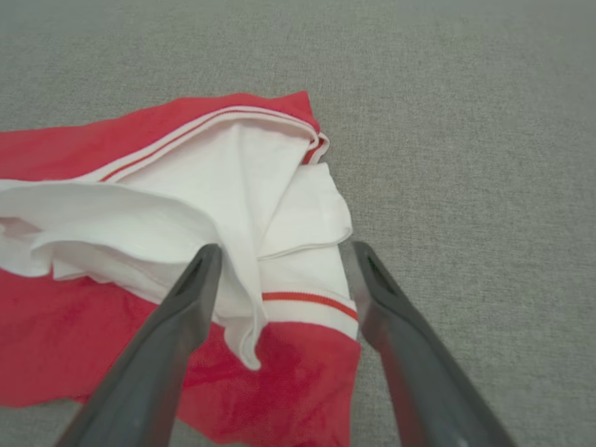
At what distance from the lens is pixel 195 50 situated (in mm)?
232

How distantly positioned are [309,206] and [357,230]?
0.032m

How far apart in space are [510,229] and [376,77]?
0.126 m

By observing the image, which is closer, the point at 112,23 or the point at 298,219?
the point at 298,219

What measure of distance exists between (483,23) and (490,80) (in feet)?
0.250

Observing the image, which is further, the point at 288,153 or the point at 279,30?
the point at 279,30

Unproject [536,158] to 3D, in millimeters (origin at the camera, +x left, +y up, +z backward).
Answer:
(-136, 37, -194)

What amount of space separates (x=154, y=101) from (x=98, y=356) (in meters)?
0.156

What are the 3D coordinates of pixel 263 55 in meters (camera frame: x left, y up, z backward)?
(0.025, 0.120, -0.230)

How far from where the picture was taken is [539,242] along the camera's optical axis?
0.168 m

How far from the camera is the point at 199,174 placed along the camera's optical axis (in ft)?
0.443

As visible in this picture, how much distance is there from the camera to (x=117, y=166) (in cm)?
13.6

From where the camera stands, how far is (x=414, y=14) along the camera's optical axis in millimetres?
268

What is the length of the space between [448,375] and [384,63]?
219 mm

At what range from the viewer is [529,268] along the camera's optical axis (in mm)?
161

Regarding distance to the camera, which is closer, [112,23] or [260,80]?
[260,80]

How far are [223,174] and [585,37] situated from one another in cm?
31.9

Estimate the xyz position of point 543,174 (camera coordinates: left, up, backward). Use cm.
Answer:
(-13.6, 2.8, -18.8)

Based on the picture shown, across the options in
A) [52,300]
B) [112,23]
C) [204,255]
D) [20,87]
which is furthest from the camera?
[112,23]

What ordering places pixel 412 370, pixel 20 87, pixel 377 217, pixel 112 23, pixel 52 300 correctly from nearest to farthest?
pixel 412 370
pixel 52 300
pixel 377 217
pixel 20 87
pixel 112 23

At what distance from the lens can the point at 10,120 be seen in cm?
19.3

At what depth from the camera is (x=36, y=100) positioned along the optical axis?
202 mm

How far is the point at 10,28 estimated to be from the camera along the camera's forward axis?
252 millimetres
